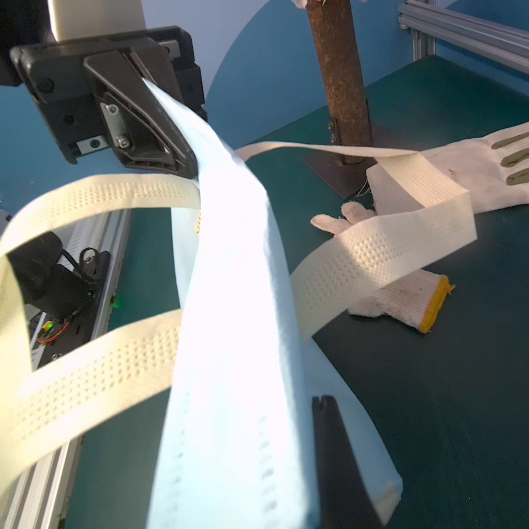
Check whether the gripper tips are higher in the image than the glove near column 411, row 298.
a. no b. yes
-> a
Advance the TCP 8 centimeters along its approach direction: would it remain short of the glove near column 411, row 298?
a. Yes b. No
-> a
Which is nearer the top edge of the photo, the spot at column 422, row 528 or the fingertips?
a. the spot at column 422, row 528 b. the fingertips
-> b
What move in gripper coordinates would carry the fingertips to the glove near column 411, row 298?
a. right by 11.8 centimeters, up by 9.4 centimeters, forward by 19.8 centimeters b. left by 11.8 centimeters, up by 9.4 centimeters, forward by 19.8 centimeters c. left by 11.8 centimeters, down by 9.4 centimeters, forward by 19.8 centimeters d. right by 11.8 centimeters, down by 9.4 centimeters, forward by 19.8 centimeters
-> d
